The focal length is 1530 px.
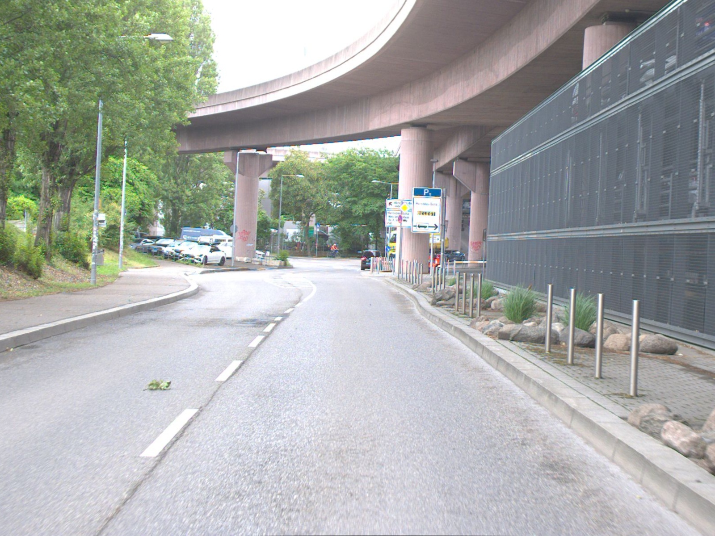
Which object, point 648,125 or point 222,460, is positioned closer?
point 222,460

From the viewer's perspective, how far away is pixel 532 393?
1601cm

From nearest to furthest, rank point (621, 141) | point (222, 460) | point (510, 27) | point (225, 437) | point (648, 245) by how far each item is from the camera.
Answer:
point (222, 460) < point (225, 437) < point (648, 245) < point (621, 141) < point (510, 27)

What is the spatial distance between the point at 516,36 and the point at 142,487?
56.3 m

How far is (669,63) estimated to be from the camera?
28388 millimetres

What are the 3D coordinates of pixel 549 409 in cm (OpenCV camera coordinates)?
(184, 135, 1464)

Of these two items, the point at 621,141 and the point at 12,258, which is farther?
the point at 12,258

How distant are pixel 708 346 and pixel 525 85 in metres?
42.6

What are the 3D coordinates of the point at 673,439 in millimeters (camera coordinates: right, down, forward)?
(2322, 1251, 11227)

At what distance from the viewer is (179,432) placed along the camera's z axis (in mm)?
12326

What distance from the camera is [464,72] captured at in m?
78.8

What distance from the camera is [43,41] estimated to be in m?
34.5

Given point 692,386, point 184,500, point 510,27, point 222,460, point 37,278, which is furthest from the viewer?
point 510,27

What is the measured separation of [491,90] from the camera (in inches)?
2773

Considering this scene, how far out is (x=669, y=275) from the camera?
2780cm

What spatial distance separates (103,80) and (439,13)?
74.6 ft

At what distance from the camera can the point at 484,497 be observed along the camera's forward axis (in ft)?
30.6

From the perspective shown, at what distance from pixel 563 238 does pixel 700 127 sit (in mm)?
17285

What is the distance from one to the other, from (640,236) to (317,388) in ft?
52.5

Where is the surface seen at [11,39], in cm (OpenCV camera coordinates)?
(-764, -501, 3386)

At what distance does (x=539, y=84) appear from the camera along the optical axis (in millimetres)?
64685

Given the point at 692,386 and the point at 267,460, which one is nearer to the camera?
the point at 267,460

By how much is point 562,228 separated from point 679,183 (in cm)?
1592
